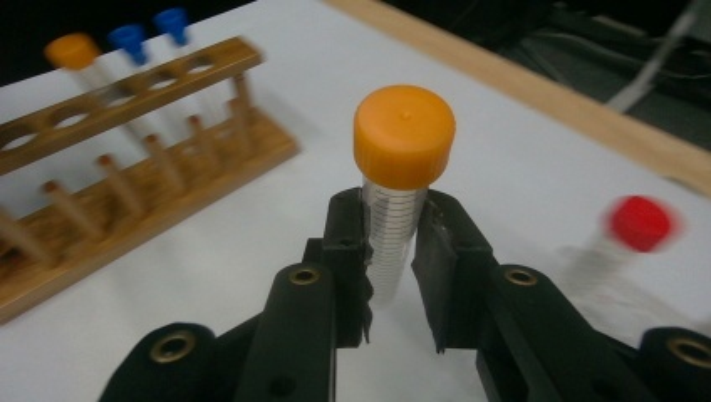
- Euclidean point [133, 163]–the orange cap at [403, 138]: 33.3 centimetres
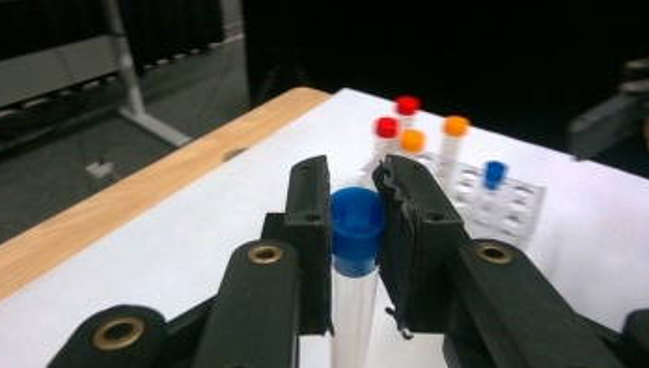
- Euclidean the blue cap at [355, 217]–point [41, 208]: 159.0 centimetres
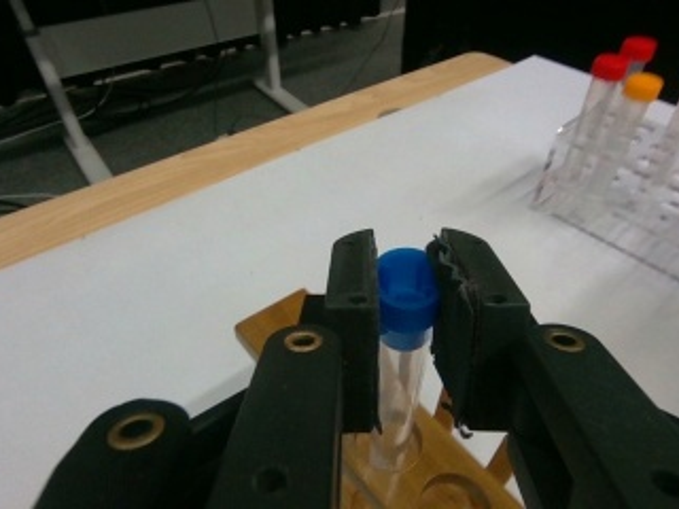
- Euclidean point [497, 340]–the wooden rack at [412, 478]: 9.4 centimetres
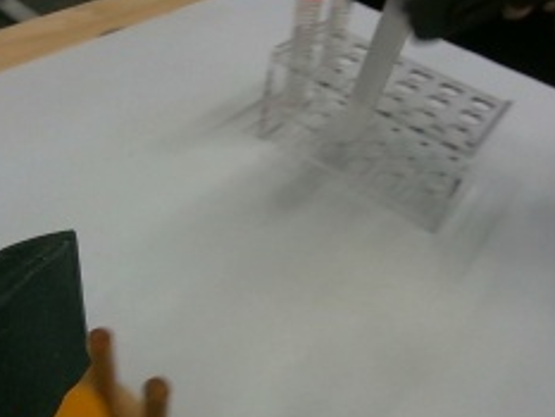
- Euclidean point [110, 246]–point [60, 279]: 24.1 centimetres
